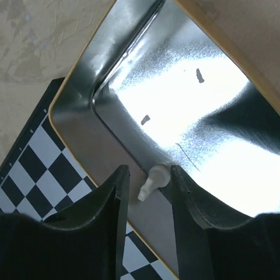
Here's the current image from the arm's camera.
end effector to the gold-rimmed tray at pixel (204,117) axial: 40 millimeters
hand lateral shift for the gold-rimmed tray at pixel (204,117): right by 37 millimeters
